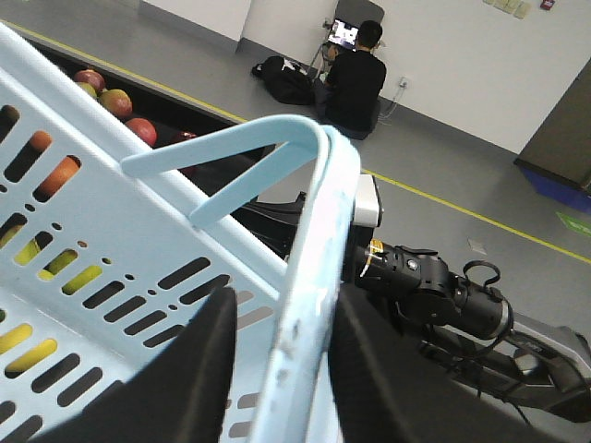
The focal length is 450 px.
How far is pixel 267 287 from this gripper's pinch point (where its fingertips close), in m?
0.137

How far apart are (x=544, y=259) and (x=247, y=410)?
368.8 centimetres

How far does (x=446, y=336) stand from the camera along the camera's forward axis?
544mm

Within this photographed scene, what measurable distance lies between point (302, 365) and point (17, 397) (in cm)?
24.6

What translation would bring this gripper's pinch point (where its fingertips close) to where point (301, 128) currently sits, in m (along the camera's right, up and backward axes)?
(0.006, 0.058, -0.050)

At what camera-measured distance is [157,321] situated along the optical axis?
30.2cm

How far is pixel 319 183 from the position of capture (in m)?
0.135

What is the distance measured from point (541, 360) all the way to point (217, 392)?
0.569m

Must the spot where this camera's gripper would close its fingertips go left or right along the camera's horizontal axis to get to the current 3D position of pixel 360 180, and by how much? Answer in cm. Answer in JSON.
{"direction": "right", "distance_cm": 7.5}

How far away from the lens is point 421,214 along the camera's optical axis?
3348 millimetres

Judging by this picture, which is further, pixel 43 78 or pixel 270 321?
pixel 270 321

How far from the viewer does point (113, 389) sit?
30.5cm

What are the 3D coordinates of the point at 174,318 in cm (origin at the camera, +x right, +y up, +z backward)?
(-7.0, -7.3, -28.9)

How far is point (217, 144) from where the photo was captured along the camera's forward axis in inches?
7.58

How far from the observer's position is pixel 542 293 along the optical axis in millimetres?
2962

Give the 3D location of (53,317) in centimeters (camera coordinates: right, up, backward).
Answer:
(-15.1, -7.5, -30.0)

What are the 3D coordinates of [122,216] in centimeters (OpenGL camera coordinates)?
(-8.5, -0.7, -23.9)

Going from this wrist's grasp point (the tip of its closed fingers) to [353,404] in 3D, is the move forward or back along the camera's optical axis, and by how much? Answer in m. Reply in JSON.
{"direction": "back", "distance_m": 0.029}

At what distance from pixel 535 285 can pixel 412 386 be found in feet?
11.164

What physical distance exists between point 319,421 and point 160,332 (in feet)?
0.575

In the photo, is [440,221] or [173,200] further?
[440,221]

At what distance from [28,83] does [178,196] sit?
0.081 m

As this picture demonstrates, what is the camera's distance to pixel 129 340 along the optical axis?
1.009 ft

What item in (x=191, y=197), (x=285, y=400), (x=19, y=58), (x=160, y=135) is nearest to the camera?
(x=285, y=400)

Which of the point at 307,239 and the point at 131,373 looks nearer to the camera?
the point at 307,239

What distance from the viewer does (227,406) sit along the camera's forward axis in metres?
0.307

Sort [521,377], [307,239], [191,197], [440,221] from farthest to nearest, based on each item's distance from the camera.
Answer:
1. [440,221]
2. [521,377]
3. [191,197]
4. [307,239]
